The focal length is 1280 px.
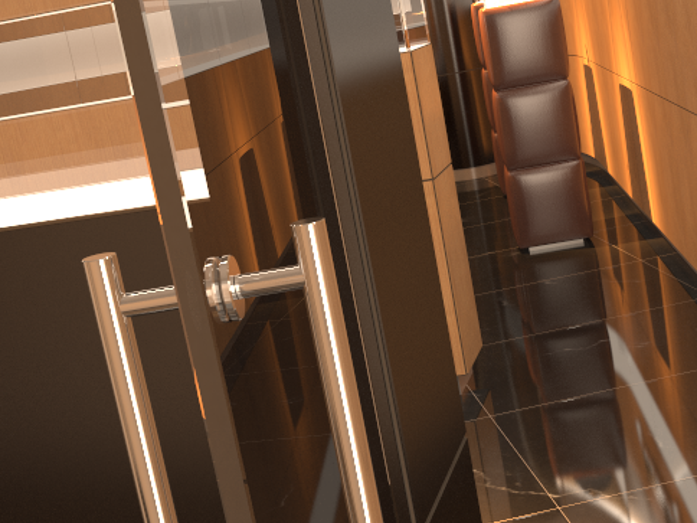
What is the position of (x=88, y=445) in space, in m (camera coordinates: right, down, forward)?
(-0.38, 0.27, 1.89)

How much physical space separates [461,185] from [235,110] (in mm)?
9946

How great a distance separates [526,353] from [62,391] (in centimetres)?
409

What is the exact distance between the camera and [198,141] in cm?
90

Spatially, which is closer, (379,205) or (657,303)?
(379,205)

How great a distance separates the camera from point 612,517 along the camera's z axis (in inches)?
154

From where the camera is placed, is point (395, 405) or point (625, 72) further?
point (625, 72)

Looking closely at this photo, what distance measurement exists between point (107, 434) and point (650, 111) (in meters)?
5.52

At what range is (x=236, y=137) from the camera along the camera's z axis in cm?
105

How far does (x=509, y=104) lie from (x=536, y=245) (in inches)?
34.7

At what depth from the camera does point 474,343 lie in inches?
216

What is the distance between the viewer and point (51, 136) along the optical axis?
1.79 metres

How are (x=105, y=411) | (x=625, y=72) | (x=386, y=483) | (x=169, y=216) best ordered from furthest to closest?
(x=625, y=72), (x=105, y=411), (x=386, y=483), (x=169, y=216)

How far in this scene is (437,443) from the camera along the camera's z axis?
1955mm

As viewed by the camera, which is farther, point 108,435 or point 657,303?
point 657,303

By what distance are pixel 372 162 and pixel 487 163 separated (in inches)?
372

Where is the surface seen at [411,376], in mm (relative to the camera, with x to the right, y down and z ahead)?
(91, 168, 1853)

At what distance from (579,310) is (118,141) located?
4796mm

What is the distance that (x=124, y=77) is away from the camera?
1.74m

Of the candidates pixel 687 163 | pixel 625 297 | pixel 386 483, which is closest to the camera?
pixel 386 483

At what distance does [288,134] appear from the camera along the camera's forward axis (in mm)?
1355

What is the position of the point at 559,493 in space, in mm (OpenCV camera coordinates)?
(695, 764, 4171)

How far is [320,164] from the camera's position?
5.22 ft
